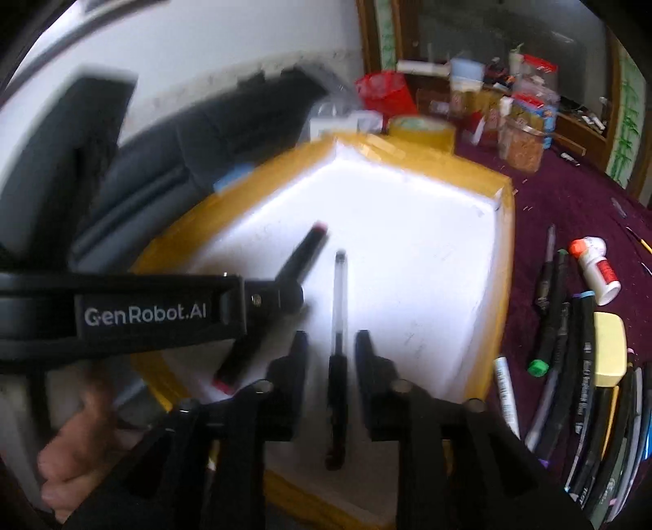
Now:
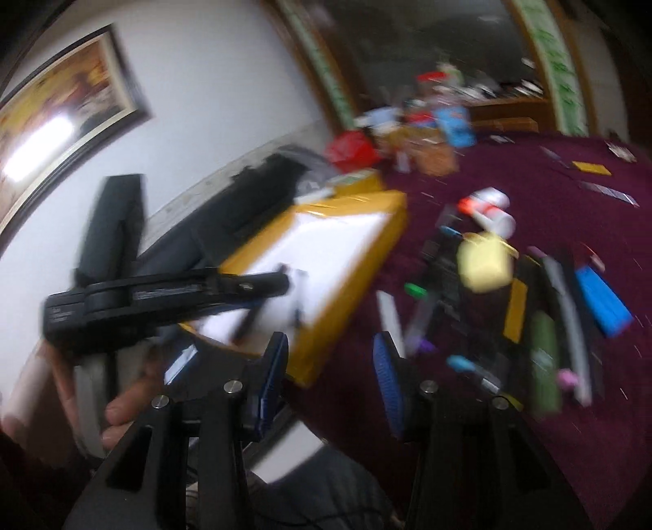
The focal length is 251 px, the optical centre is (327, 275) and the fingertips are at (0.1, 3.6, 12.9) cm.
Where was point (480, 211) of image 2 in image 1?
[597, 267]
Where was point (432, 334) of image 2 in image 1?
[557, 444]
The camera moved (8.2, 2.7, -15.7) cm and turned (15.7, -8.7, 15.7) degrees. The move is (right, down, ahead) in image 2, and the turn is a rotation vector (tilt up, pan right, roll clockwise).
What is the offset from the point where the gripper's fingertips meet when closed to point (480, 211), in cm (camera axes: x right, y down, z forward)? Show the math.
Same point in image 1: (597, 267)
Lens distortion: too large to triangulate
Depth ≈ 25.3 cm
Right of the camera ≈ 18.4 cm
Down from the camera ≈ -7.7 cm
From the fingertips = (right, down, depth) − fingertips = (18.4, -7.7, 25.3) − (0.1, 3.6, 12.9) = (18.3, -11.3, 12.4) cm
Is that point where the fingertips would close? no
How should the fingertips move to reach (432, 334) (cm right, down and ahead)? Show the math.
Same point in image 1: (557, 444)
Lens distortion: too large to triangulate
Depth ≈ 18.1 cm
Right of the camera ≈ 8.3 cm
Down from the camera ≈ 4.7 cm
From the fingertips = (right, down, depth) − fingertips = (8.3, 4.7, 18.1) − (0.1, 3.6, 12.9) = (8.2, 1.1, 5.2) cm
Is that point where the fingertips would close? no
